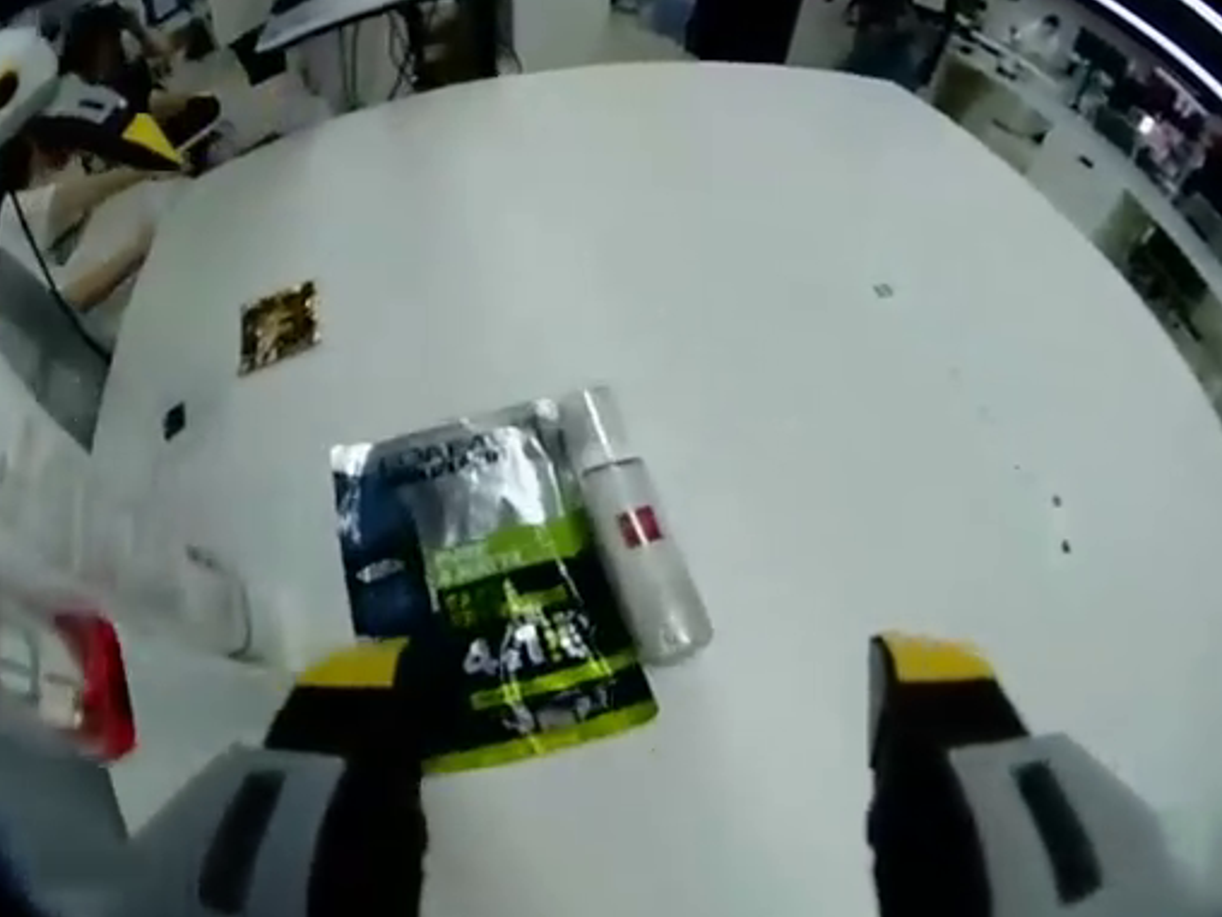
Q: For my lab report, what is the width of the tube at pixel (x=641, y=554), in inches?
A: 1.1 in
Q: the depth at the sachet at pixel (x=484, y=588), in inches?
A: 7.8 in
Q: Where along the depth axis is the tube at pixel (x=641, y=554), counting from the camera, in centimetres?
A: 18.9 cm
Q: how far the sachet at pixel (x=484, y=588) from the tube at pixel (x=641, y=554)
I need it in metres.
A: 0.070 m
